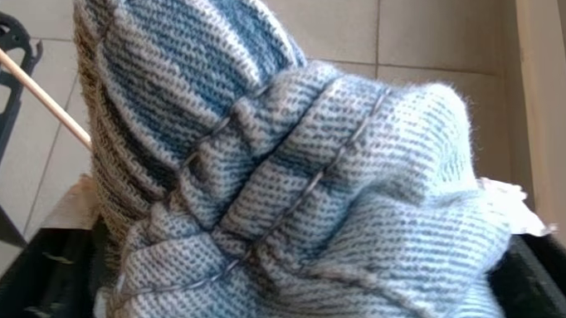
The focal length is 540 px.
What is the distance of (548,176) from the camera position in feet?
2.749

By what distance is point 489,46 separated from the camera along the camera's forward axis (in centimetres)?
117.8

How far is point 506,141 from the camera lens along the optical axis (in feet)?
3.430

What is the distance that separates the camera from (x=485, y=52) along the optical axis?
1.170 meters

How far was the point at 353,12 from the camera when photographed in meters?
1.257

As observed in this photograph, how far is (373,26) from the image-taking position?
1230 millimetres

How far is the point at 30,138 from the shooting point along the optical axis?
104.2cm

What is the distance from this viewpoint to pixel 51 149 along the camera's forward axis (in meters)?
1.023

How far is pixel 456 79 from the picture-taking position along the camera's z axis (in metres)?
1.141
